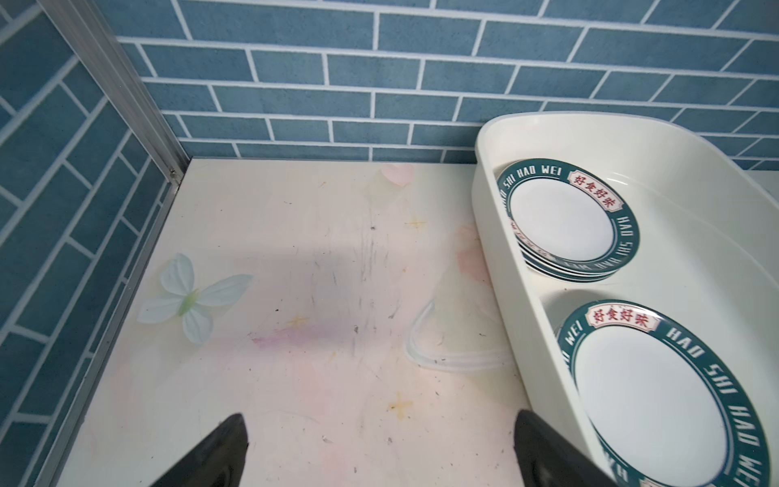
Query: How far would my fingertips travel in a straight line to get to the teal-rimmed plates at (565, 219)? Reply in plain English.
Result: The fingertips are 39.0 cm from the teal-rimmed plates at (565, 219).
